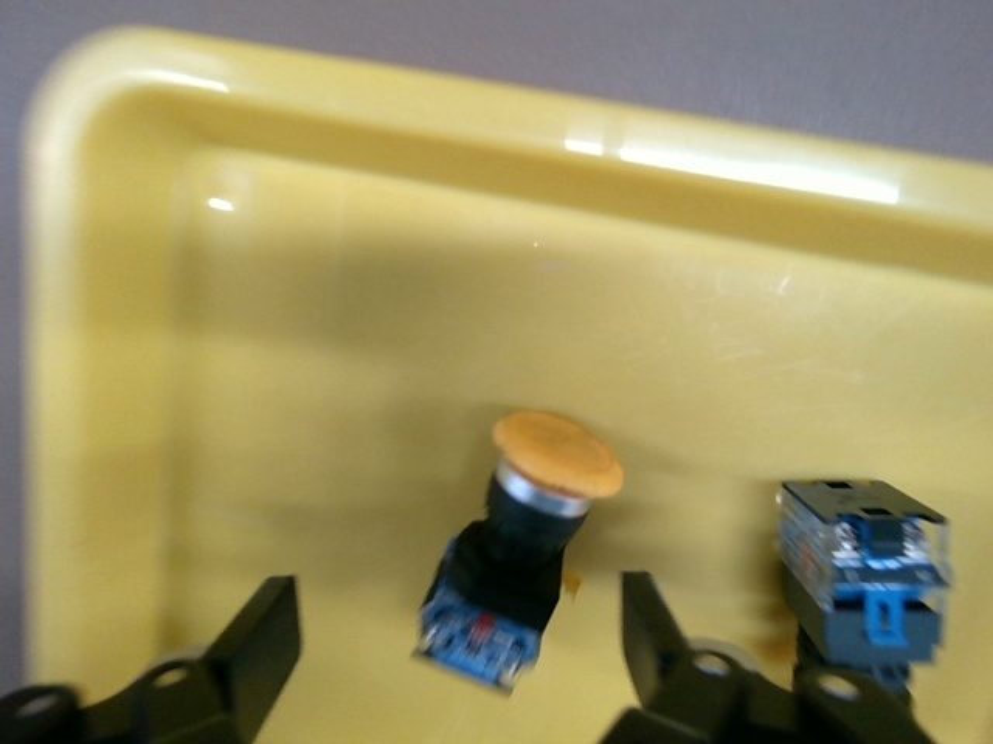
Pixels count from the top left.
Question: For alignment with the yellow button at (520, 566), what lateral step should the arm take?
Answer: right 1.7 cm

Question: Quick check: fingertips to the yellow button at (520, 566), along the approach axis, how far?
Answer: 0.5 cm

